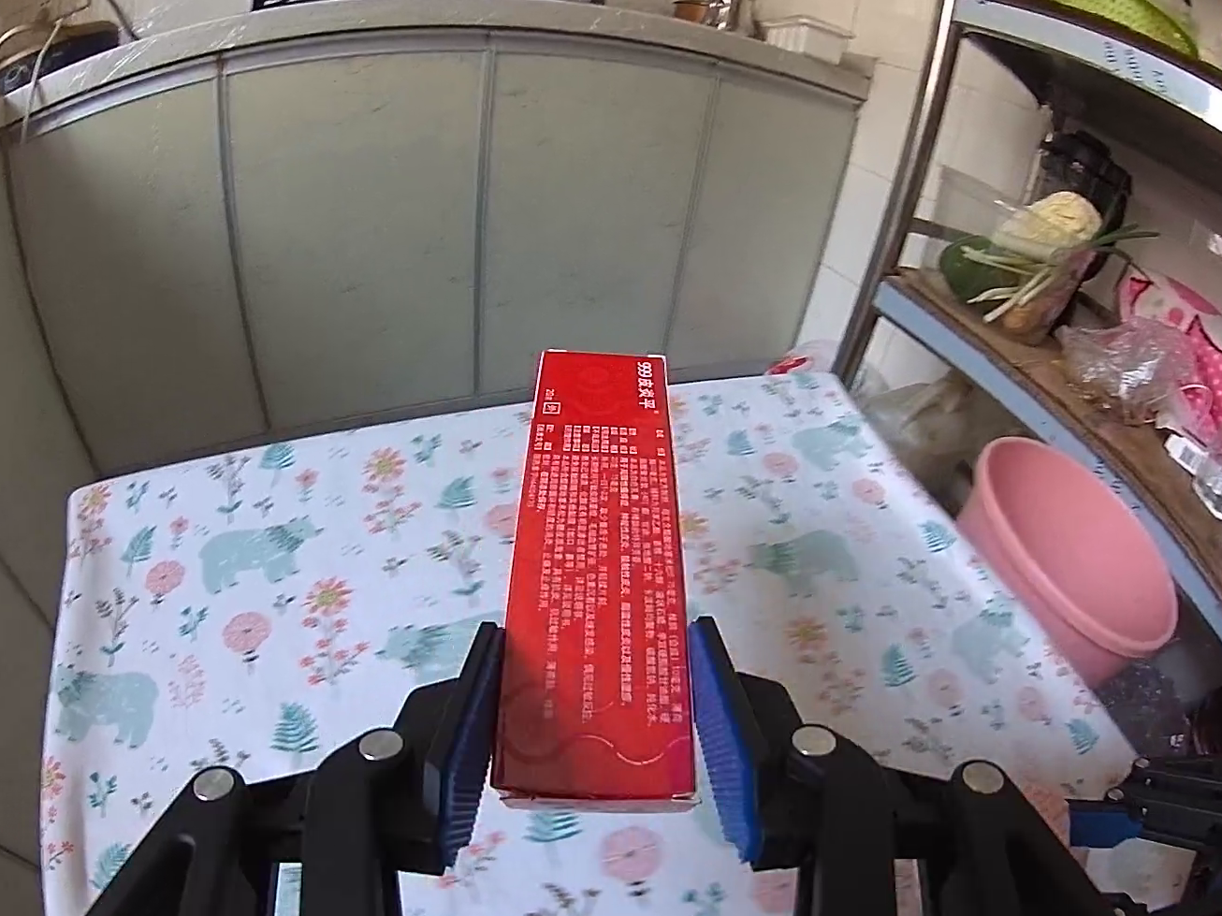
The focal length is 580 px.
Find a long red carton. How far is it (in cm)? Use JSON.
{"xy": [600, 568], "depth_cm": 13.2}
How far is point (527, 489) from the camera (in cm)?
14.7
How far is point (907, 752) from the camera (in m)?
0.21
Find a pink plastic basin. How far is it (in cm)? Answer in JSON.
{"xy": [1072, 554], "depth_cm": 41.3}
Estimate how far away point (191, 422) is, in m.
0.83
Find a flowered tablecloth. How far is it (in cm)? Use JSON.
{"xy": [249, 568], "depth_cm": 23.8}
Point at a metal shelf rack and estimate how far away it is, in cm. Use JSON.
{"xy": [1056, 386], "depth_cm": 45.3}
